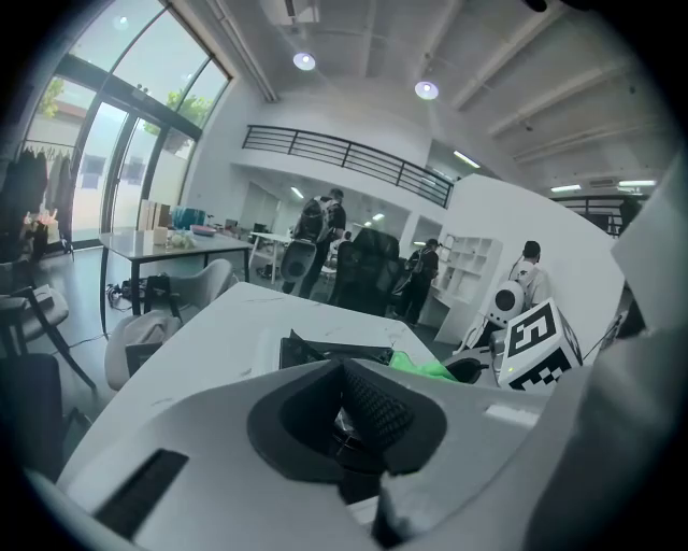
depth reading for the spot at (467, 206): 296 centimeters
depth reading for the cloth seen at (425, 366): 20 centimeters
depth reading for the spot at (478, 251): 228 centimeters
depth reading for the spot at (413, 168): 367 centimeters
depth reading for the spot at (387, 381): 7 centimeters
